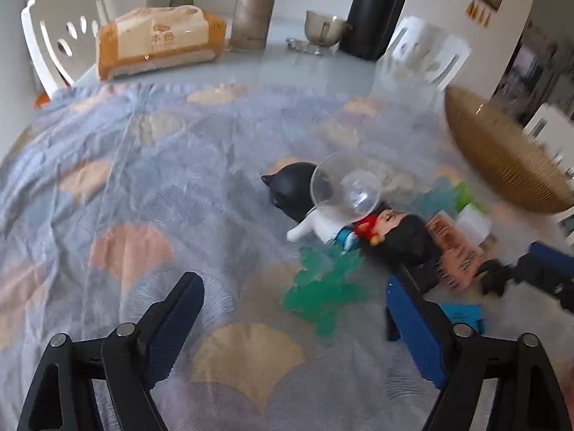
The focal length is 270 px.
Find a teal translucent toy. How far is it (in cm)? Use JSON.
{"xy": [322, 291], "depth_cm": 13.4}
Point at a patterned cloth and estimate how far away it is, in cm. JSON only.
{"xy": [123, 217], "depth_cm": 14.7}
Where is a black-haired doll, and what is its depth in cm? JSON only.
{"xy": [399, 234], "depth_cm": 14.2}
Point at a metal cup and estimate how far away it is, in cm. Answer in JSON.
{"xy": [325, 29], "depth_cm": 51.7}
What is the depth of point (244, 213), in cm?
17.3
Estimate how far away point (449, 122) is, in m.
0.288
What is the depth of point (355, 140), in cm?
27.0
